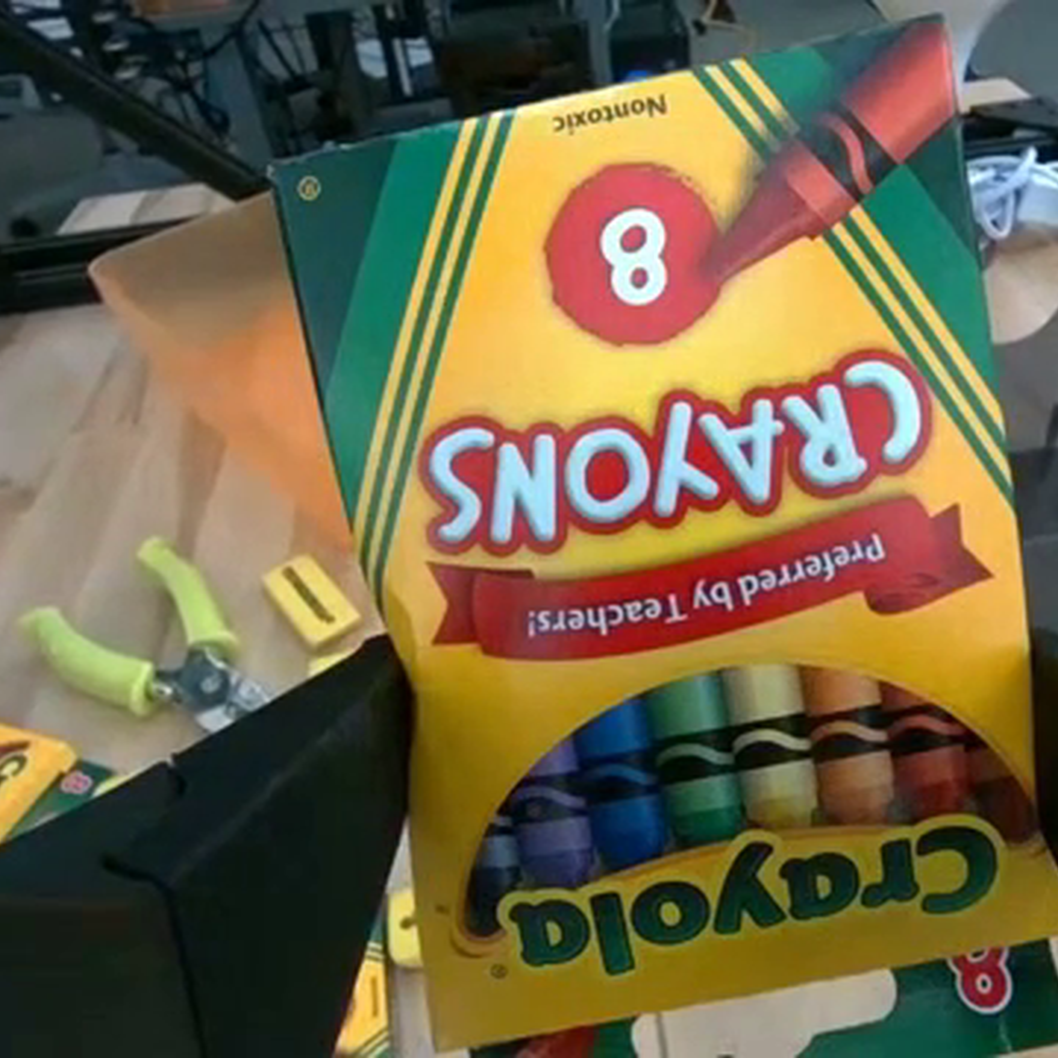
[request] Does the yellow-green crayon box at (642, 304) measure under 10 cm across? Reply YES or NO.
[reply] YES
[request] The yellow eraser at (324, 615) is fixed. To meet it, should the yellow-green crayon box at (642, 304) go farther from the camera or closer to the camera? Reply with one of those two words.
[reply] farther
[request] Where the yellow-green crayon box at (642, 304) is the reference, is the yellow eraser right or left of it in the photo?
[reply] left
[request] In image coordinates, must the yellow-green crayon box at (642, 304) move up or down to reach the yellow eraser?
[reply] down
